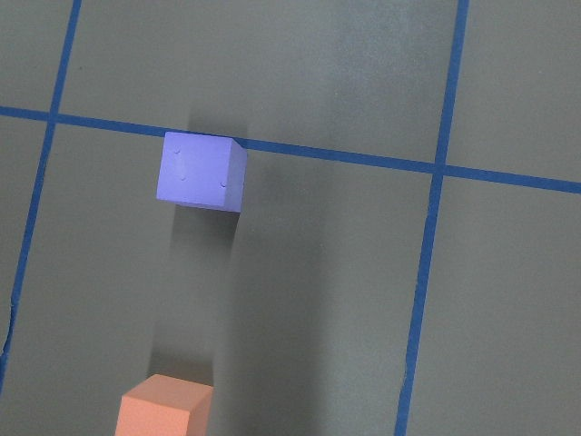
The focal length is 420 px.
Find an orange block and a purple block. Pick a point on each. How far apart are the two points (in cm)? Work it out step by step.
Orange block: pixel (164, 405), depth ≈ 34.5 cm
Purple block: pixel (201, 172), depth ≈ 36.0 cm
Gap in the image plane ≈ 19.6 cm
Depth gap = 36.0 - 34.5 = 1.5 cm
Straight-line distance = sqrt(gap in the image plane^2 + depth gap^2) = sqrt(19.6^2 + 1.5^2) = 19.7 cm
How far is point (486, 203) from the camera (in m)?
0.388
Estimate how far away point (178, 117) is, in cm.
43.0
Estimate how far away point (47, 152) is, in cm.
44.5
